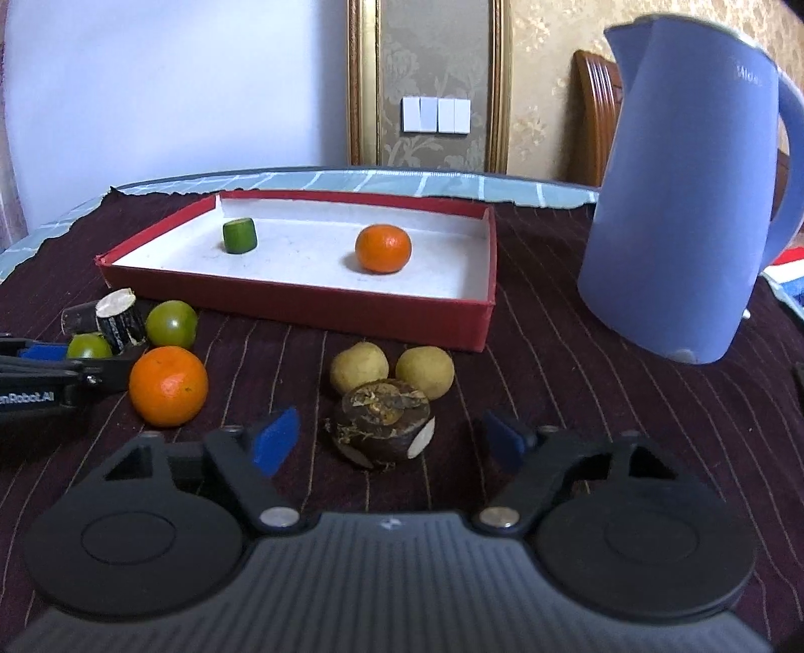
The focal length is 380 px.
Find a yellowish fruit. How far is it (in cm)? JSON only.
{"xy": [428, 368], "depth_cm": 17.0}
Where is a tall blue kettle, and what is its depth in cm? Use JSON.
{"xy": [685, 234], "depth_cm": 17.0}
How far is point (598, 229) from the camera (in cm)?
24.6
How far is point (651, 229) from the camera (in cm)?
18.8
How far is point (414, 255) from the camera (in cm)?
31.7
